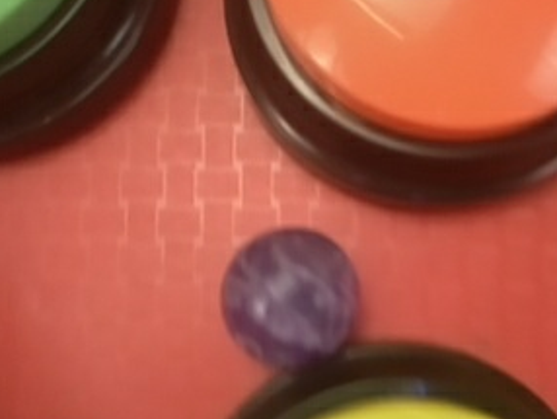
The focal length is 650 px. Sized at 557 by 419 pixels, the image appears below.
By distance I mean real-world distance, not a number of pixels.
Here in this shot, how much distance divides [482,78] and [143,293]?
3.25 inches

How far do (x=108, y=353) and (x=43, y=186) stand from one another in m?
0.04

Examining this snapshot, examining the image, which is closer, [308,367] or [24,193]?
[308,367]

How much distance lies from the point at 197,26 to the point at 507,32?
72mm

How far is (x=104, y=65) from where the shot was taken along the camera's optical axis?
0.457 ft

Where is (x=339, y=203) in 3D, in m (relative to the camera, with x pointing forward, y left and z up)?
(0.142, -0.013, 0.002)

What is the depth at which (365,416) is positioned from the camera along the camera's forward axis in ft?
0.34

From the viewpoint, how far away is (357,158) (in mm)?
127

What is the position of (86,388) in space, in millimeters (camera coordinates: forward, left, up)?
(140, 42, -38)

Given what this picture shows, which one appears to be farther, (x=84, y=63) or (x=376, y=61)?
(x=84, y=63)

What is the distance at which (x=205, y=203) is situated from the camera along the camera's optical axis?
0.474ft

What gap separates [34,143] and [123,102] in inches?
0.85

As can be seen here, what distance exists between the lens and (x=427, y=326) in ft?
0.44

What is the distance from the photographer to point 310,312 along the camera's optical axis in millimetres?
115

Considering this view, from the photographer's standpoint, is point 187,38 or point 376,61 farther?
point 187,38

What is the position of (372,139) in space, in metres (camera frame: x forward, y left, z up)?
(0.118, -0.017, 0.013)

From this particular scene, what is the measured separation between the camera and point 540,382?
13.0 cm

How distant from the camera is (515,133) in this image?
11.2cm

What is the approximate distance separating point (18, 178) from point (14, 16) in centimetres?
4.0

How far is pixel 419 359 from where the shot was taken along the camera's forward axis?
0.12 m

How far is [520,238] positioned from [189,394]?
80 mm
